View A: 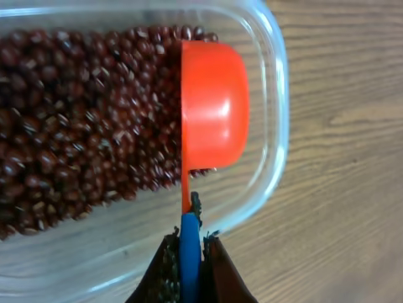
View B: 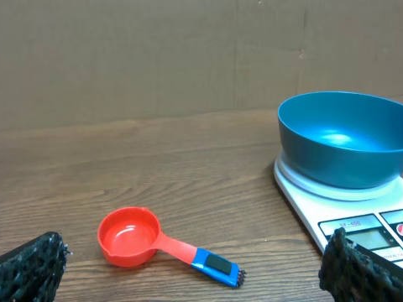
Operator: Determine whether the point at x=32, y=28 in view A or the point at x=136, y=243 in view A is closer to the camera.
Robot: The point at x=32, y=28 in view A.
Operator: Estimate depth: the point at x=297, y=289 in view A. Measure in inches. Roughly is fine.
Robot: ~13 in.
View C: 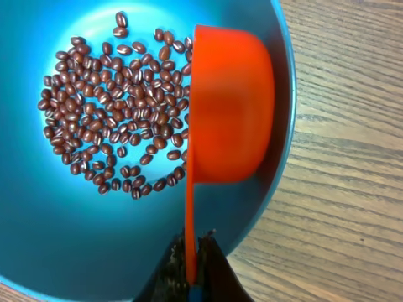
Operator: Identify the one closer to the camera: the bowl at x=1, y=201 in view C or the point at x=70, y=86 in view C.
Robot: The bowl at x=1, y=201 in view C.
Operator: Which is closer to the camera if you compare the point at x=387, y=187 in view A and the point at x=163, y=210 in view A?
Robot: The point at x=163, y=210 in view A.
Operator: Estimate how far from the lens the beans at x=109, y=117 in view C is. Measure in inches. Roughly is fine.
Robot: ~7 in.
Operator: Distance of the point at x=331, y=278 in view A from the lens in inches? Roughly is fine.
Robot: ~14 in.
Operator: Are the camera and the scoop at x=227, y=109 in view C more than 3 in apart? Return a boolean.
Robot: True
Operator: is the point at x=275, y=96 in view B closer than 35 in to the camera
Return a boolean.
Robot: True
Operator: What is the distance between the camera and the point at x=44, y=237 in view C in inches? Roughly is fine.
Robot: ~6 in.
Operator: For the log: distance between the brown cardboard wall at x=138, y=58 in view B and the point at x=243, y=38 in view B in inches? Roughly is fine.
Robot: ~8 in.
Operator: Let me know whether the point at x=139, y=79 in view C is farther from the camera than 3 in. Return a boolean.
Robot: True
